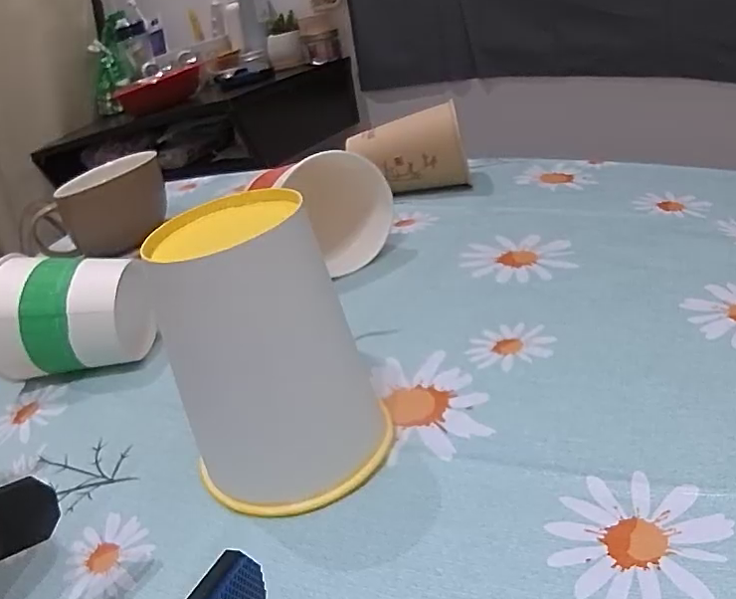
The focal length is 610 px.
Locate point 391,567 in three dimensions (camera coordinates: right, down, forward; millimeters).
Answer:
(5, 78, 167)

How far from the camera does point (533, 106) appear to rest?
99.1 cm

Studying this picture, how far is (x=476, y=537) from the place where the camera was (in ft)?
0.560

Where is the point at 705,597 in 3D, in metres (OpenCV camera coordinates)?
(0.088, 0.079, 0.131)

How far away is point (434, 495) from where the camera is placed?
19.1 centimetres

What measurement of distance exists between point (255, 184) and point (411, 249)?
108mm

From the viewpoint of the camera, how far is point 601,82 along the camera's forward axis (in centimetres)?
91.0

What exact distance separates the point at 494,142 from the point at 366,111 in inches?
10.30

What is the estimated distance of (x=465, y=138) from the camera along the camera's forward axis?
3.561 ft

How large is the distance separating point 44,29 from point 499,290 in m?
1.334

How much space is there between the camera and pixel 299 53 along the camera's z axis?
1111mm

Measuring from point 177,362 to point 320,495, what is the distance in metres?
0.064

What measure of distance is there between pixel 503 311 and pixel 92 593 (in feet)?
0.706

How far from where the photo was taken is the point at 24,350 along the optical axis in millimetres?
295

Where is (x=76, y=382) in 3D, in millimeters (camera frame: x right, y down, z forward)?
(-165, 40, 313)

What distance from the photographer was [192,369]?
18.3 centimetres

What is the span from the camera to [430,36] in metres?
1.025

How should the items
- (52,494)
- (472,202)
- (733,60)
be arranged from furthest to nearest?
1. (733,60)
2. (472,202)
3. (52,494)

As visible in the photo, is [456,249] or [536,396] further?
[456,249]

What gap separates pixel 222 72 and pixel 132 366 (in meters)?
0.973

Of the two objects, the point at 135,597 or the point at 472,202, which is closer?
the point at 135,597

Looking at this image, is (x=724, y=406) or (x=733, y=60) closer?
(x=724, y=406)

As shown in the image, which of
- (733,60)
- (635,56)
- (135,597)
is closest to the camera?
(135,597)
